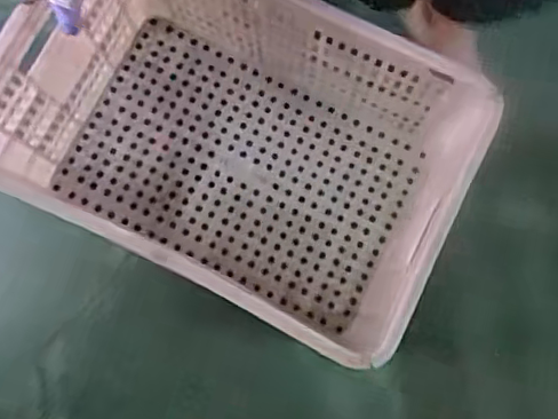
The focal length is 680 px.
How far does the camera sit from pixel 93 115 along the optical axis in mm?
1062

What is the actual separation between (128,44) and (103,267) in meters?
0.35

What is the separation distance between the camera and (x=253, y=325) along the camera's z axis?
115.1 centimetres

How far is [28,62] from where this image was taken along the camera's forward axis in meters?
0.84

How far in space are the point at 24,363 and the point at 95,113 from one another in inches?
15.16

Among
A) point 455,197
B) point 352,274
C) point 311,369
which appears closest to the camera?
point 455,197

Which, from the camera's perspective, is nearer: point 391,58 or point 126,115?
point 391,58

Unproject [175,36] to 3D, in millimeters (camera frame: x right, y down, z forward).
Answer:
(-163, -275, 1078)

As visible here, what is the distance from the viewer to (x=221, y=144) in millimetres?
1049

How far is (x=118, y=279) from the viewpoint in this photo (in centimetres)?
109.4

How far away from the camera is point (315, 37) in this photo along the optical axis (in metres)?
0.84

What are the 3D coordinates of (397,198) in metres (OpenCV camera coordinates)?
(0.184, -0.017, 1.039)

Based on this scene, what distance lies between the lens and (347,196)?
104.4 centimetres

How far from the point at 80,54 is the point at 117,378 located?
48.8 cm

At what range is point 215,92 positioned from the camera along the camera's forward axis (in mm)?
1069

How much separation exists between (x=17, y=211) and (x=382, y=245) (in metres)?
0.58

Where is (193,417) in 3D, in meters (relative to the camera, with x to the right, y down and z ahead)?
(-0.133, 0.328, 1.100)

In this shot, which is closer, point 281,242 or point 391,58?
point 391,58

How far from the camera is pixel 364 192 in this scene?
3.424 feet

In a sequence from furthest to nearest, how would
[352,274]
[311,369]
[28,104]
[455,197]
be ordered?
[311,369], [352,274], [28,104], [455,197]

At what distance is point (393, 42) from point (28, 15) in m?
0.42

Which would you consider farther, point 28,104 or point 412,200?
point 412,200

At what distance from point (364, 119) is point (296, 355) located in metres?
0.40
